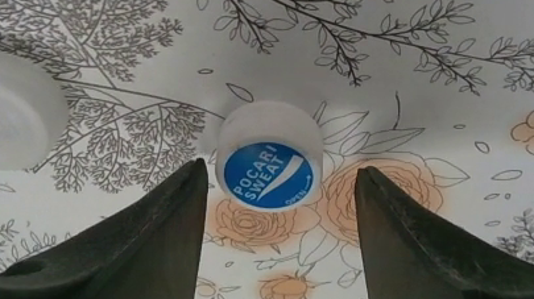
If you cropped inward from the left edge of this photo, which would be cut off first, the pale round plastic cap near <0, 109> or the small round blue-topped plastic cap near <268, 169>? The pale round plastic cap.
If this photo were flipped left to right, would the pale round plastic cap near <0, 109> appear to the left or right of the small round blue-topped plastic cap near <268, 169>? Right.
